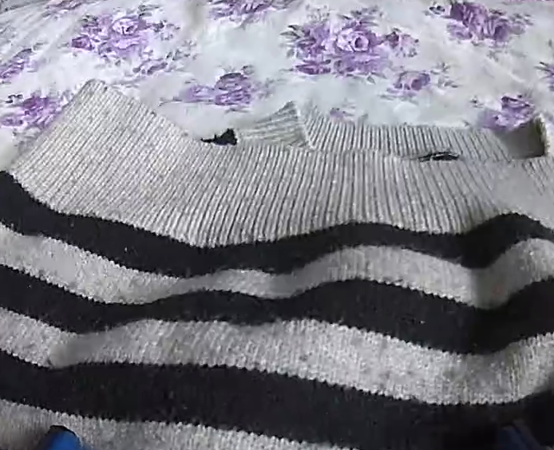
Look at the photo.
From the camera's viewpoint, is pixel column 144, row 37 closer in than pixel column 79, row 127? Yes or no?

no

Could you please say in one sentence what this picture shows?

A light grey knitted garment with black stripes lies on a white fabric patterned with purple flowers, and small blue tips are visible at the bottom edge.

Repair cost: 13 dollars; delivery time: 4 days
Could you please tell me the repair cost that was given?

The repair cost is 13 dollars.

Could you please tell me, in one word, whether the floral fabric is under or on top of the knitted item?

Under

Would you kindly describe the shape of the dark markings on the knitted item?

They are long, wavy horizontal bands.

